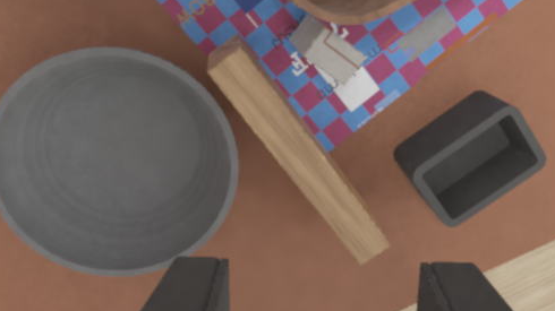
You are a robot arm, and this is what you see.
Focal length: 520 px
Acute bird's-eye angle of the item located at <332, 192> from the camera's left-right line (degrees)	54°
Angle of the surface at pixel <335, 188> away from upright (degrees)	90°
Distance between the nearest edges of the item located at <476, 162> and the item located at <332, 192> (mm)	34 millimeters
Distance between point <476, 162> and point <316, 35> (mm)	166 millimeters
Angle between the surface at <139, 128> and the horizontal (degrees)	0°
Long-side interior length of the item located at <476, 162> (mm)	66 millimeters
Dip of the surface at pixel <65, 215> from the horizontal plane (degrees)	57°
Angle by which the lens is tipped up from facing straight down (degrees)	22°
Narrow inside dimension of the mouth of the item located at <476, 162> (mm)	41 millimeters
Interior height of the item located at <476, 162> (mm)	34 millimeters
